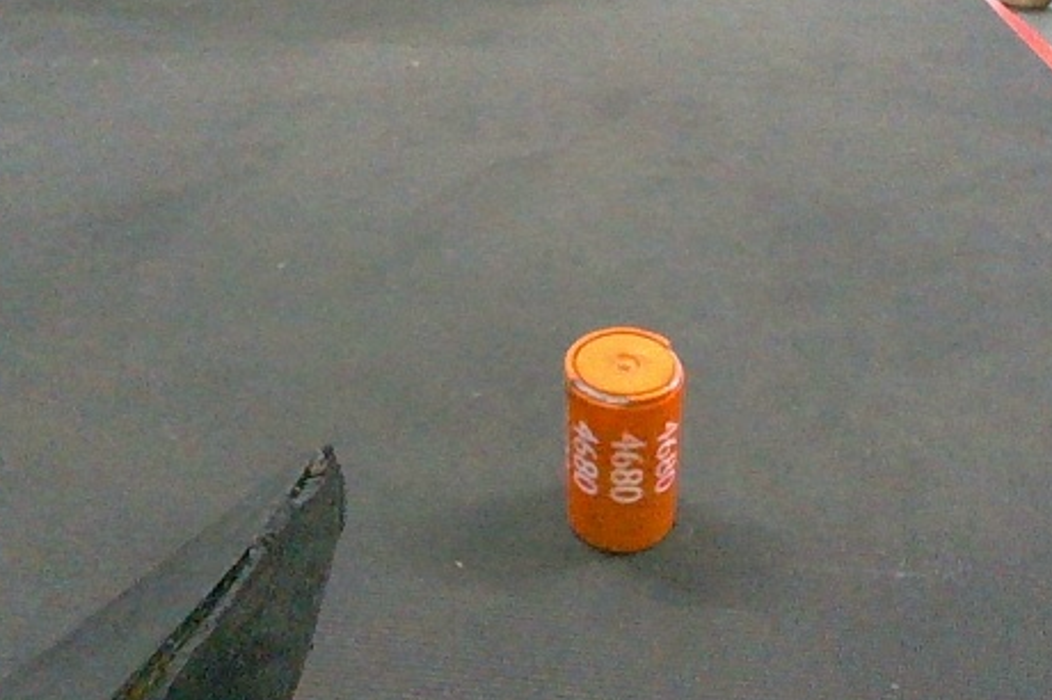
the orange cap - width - 0.04 metres
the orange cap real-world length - 0.09 metres
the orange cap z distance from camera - 0.33 metres
